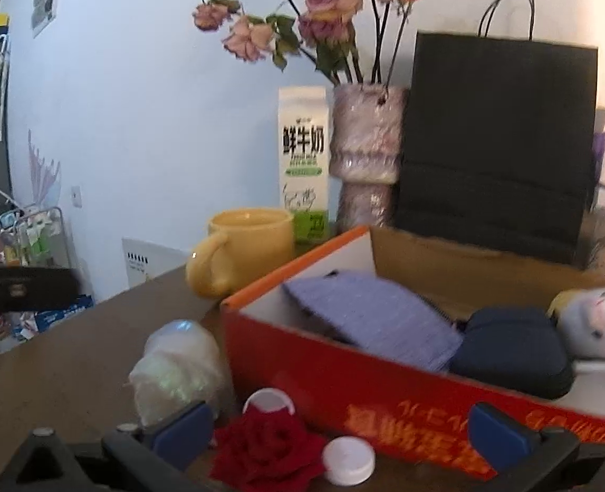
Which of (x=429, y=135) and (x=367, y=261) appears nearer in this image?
(x=367, y=261)

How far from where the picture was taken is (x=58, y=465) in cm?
6.1

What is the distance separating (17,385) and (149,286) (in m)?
0.213

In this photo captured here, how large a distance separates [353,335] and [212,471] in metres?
0.121

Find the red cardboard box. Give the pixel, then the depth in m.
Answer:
(393, 406), 0.185 m

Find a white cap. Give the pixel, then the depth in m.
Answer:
(348, 460), 0.189 m

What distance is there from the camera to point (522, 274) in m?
0.339

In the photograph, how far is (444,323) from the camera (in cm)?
28.6

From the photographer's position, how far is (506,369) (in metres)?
0.176

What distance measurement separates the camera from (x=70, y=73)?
1.287 m

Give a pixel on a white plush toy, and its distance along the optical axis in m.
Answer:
(604, 324), 0.193 m

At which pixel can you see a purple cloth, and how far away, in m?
[377,319], 0.264 m

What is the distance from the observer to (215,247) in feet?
1.248

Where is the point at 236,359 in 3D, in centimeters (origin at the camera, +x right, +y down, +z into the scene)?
(-4.4, 7.2, 24.2)

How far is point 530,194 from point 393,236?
0.205m

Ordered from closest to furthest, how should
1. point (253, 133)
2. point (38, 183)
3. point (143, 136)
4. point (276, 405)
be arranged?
point (276, 405) < point (253, 133) < point (143, 136) < point (38, 183)

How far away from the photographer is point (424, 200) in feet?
1.747

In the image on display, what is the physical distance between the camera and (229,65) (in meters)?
0.822

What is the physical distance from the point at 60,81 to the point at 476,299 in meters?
1.756

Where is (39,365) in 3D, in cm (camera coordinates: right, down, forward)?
(-24.7, 9.6, 29.1)

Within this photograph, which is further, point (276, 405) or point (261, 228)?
point (261, 228)

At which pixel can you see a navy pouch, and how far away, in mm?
(512, 348), 197 mm
